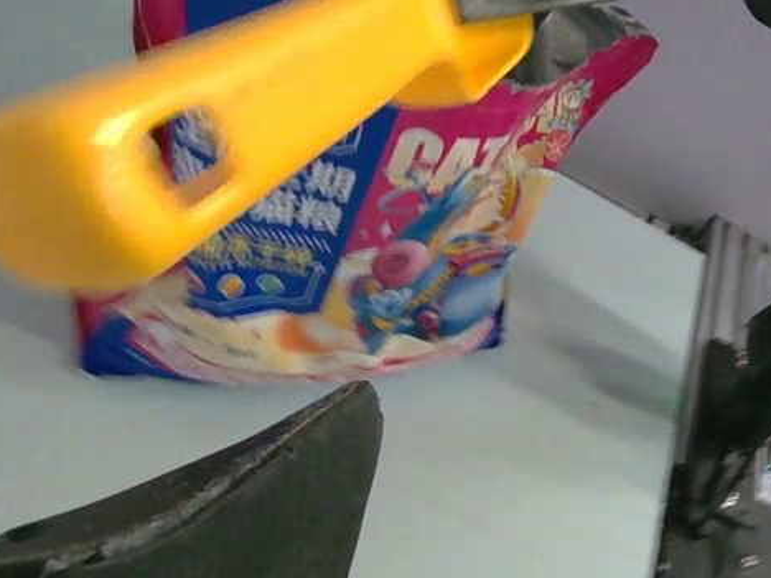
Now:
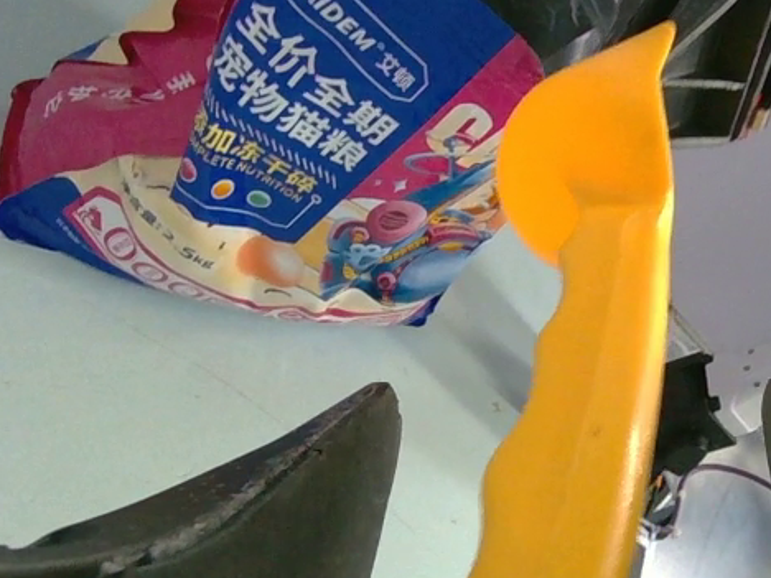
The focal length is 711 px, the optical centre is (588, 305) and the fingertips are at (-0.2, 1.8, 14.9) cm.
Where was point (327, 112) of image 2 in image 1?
[287, 185]
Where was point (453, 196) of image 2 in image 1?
[444, 222]
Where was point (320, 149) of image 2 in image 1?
[299, 221]
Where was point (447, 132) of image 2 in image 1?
[404, 164]
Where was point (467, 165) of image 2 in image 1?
[439, 189]
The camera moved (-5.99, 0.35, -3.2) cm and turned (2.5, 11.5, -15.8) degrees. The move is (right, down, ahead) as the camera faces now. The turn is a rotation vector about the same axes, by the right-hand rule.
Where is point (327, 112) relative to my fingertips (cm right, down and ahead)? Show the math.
Same point in image 1: (287, 185)
Lens distortion: small
Without the rotation = (287, 185) rotated by (-2.5, -11.5, 15.8) degrees = (153, 99)
Disparity in x = 153 - 327 = -174 px
Pixels from centre = 153 - 588 = -435 px
Depth = (focal length × move right - pixels from centre × move ahead) / disparity = (711 × (-5.99) - (-435) × (-3.2)) / (-174) = (-4258.89 - 1392) / (-174) = -5650.89 / (-174) = 32.5 cm
Right of the camera ≈ -12.1 cm
Down from the camera ≈ -8.9 cm
Offset = (right, down, depth) - fingertips = (-12.1, -8.9, 32.5) - (-0.2, 1.8, 14.9) = (-11.9, -10.7, 17.6) cm
Between the fingers? no
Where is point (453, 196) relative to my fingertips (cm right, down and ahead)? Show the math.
Same point in image 1: (444, 222)
Lens distortion: small
Without the rotation = (444, 222) rotated by (-2.5, -11.5, 15.8) degrees = (316, 191)
Disparity in x = 316 - 453 = -137 px
Pixels from centre = 316 - 588 = -272 px
Depth = (focal length × move right - pixels from centre × move ahead) / disparity = (711 × (-5.99) - (-272) × (-3.2)) / (-137) = (-4258.89 - 870.4) / (-137) = -5129.29 / (-137) = 37.4 cm
Right of the camera = (x - centre x) × depth / focal length = (453 - 588) × 37.4 / 711 = -7.1 cm
Down from the camera = (y - centre y) × depth / focal length = (196 - 305) × 37.4 / 711 = -5.7 cm
Offset = (right, down, depth) - fingertips = (-7.1, -5.7, 37.4) - (-0.2, 1.8, 14.9) = (-6.9, -7.5, 22.5) cm
Between the fingers? no
